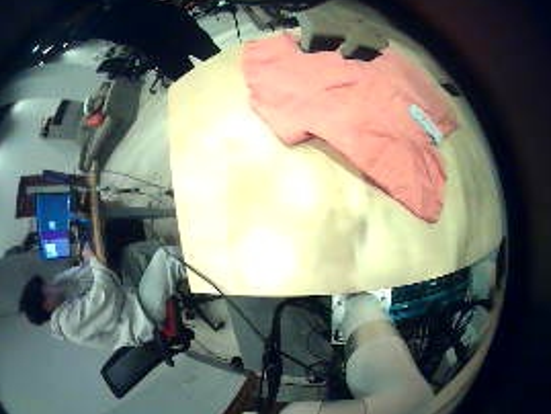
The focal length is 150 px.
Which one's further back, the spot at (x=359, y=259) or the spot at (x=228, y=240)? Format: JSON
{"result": "spot at (x=228, y=240)"}

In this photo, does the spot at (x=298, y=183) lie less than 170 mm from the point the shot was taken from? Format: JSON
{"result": false}

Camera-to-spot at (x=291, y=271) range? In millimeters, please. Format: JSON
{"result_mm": 286}

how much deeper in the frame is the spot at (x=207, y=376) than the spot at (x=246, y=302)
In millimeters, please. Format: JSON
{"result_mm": 366}

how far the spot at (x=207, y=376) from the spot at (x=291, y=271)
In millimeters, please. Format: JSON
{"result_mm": 1768}

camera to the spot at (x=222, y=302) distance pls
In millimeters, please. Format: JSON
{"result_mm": 1173}

